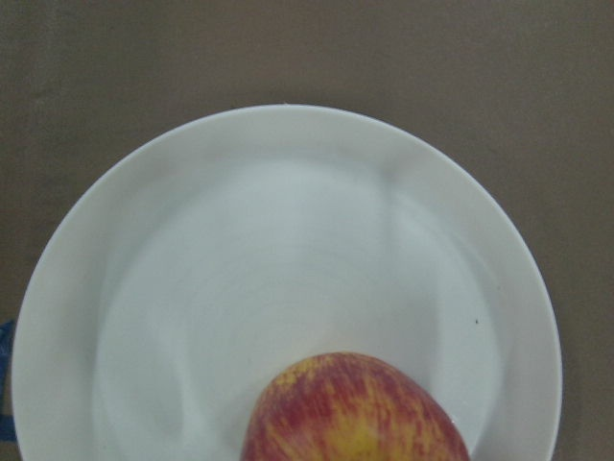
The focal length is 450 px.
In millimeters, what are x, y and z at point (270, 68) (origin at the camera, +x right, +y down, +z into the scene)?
(-14, -63, 173)

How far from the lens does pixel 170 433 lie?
161mm

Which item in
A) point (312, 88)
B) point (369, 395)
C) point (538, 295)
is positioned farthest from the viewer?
point (312, 88)

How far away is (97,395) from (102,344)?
0.018m

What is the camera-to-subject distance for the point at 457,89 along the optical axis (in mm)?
172

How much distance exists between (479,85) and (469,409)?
12.0cm

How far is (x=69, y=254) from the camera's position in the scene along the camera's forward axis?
154 millimetres

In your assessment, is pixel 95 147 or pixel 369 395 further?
pixel 95 147

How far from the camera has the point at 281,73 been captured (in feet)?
0.566

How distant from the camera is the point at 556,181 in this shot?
6.72 inches

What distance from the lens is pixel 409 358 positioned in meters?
0.161

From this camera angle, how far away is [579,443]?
16.7 cm

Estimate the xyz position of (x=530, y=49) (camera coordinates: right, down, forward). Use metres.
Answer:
(0.087, -0.071, 0.172)

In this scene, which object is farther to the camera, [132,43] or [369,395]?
[132,43]

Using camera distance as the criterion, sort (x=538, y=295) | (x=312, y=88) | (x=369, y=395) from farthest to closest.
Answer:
(x=312, y=88) > (x=538, y=295) > (x=369, y=395)

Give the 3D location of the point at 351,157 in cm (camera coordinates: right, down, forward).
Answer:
(1.6, -2.7, 16.0)

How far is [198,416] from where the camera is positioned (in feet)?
0.529

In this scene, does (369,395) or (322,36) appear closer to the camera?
(369,395)

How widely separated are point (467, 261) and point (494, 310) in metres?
0.019

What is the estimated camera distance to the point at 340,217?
16.3cm

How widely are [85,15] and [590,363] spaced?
237 millimetres

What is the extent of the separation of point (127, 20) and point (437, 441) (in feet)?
0.596

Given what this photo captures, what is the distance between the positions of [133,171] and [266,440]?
0.098 meters
